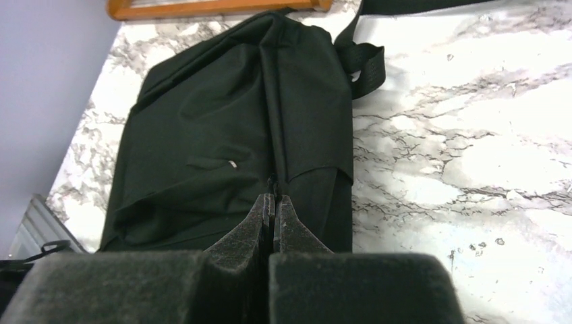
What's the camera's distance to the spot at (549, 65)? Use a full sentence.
The distance between the lens and the spot at (549, 65) is 23.1 cm.
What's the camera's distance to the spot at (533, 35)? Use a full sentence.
The distance between the lens and the spot at (533, 35) is 24.1 cm.
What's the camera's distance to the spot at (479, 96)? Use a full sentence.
The distance between the lens and the spot at (479, 96) is 25.1 cm.
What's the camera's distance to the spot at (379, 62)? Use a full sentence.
The distance between the lens and the spot at (379, 62) is 26.8 cm.
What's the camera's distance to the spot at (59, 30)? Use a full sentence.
The distance between the lens and the spot at (59, 30) is 57.8 cm.
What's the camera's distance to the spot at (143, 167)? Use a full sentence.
The distance between the lens and the spot at (143, 167) is 30.0 cm.
